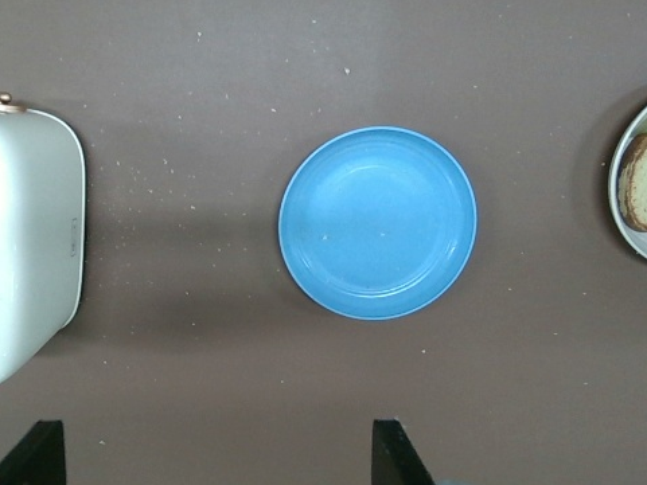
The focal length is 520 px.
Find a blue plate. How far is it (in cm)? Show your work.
Location: (378, 207)
Opposite edges: (307, 293), (449, 152)
Apparent size = √((449 - 307)² + (293 - 152)²) = 200 px
Actual size ≈ 19.9 cm
Distance = focal length × actual size / apparent size = 520 × 19.9 / 200 = 51.7 cm
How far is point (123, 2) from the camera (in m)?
0.500
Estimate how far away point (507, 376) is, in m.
0.585
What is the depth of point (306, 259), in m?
0.543
